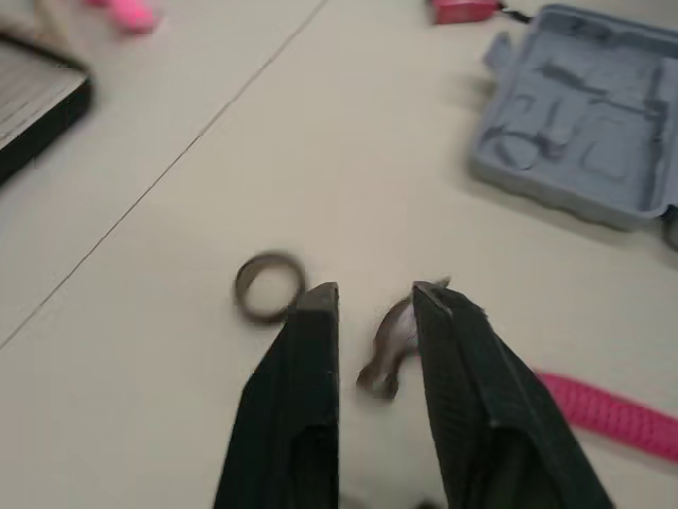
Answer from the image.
Using depth, how far is the spot at pixel (x=533, y=221) from the spot at pixel (x=88, y=125)?
(a) 78 millimetres
(b) 161 millimetres
(c) 330 millimetres
(c) 330 millimetres
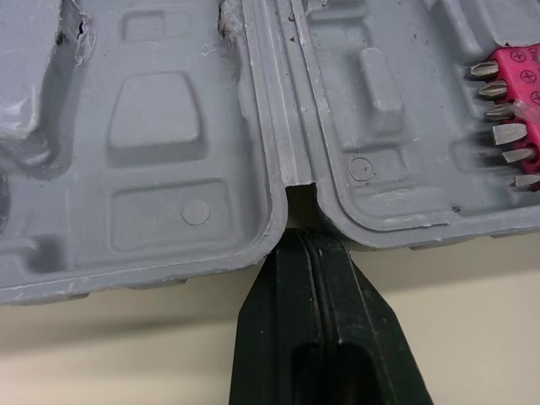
Using depth, how far is the spot at pixel (x=365, y=207) from the spot at pixel (x=208, y=261)?
(a) 89 millimetres
(b) 41 millimetres
(c) 19 millimetres
(d) 190 millimetres
(b) 41 millimetres
